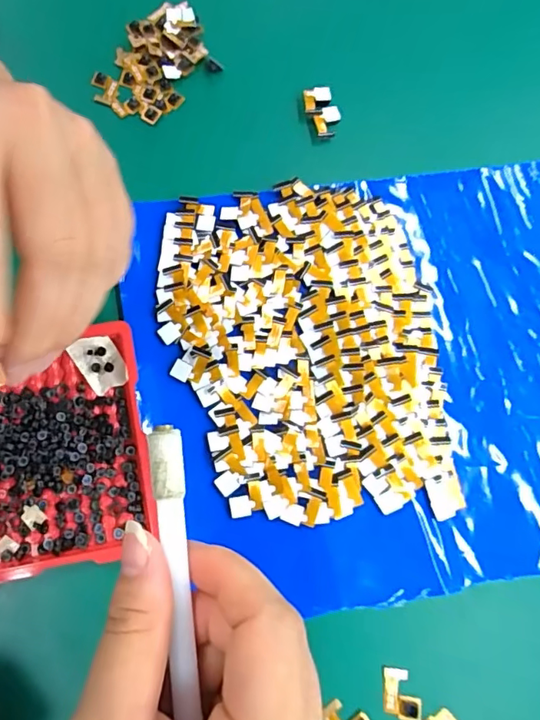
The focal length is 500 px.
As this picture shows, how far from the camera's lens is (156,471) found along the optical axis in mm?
152

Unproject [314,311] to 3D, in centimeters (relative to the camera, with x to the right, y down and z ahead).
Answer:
(1.7, -2.5, 25.1)

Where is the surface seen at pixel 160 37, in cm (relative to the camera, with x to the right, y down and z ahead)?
(-6.1, -17.6, 25.6)

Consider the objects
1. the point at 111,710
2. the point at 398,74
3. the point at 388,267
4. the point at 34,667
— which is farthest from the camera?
the point at 398,74

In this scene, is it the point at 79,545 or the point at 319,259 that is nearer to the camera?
the point at 79,545

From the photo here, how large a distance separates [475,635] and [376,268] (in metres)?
0.164

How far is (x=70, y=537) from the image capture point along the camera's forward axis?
0.203m

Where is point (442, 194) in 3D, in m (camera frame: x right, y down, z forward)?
(0.084, -0.088, 0.283)

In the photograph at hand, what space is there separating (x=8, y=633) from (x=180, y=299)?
0.161m

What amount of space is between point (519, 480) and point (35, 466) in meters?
0.215

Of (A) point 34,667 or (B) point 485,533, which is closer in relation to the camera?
(A) point 34,667

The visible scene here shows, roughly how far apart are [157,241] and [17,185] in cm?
12.2

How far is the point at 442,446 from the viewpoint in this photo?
25.2cm

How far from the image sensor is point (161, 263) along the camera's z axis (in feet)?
0.769

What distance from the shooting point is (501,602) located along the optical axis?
247 millimetres

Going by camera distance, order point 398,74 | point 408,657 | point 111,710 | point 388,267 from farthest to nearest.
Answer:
1. point 398,74
2. point 388,267
3. point 408,657
4. point 111,710

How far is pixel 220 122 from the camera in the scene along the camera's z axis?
1.570ft

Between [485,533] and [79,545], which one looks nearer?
[79,545]

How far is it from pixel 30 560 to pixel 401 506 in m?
0.161

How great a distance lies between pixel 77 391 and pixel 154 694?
0.125m

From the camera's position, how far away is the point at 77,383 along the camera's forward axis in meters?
0.217

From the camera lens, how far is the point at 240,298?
24.4cm

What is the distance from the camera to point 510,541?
0.253 meters
